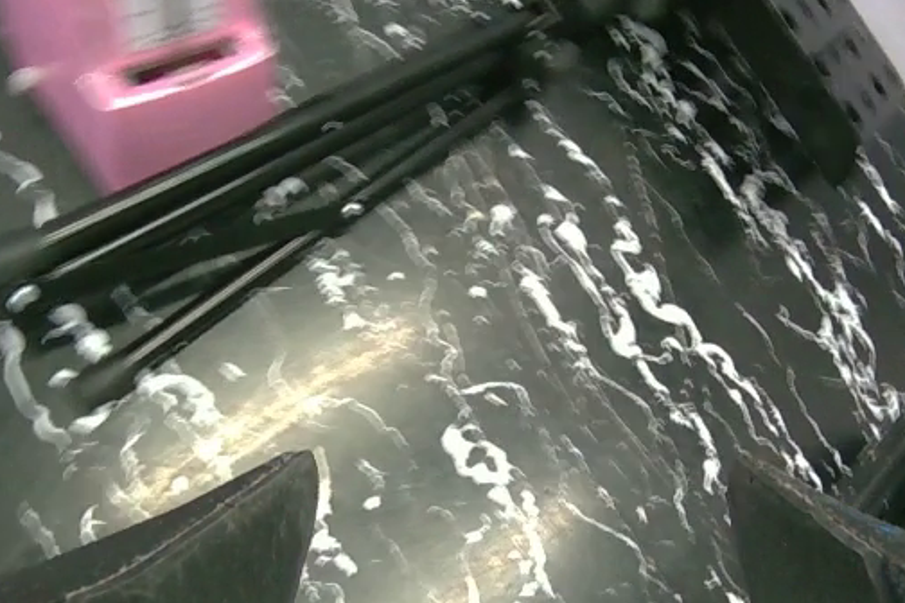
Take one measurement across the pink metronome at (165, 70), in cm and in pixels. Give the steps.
Real span ≈ 11.2 cm
Opposite edges: (24, 70), (273, 70)
Apparent span = 273 − 24 = 249 px
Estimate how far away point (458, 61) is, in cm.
39.1
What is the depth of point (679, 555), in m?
0.433
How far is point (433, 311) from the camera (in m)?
0.400
